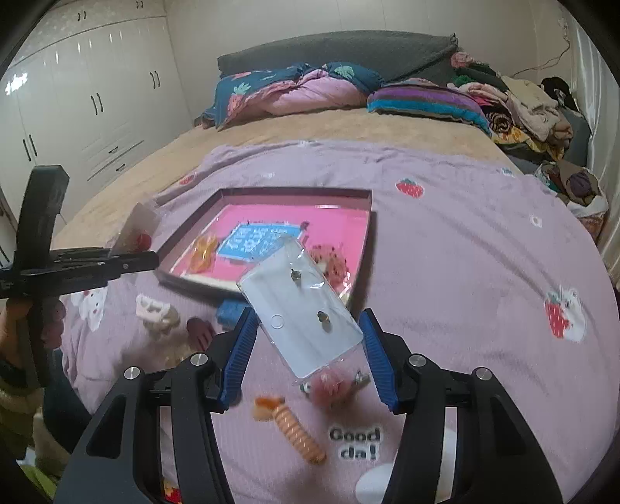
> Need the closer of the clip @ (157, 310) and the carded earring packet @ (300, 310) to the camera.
The carded earring packet
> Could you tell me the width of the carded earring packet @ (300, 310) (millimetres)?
40 millimetres
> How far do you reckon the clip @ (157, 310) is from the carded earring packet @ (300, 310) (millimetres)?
244 millimetres
